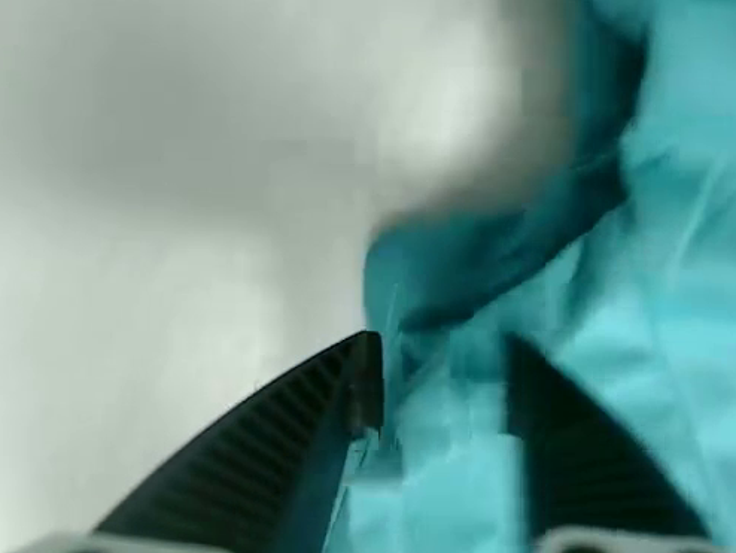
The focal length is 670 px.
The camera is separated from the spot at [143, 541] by 3.1 in.
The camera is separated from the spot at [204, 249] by 6.2 in.
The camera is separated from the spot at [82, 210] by 6.1 in.
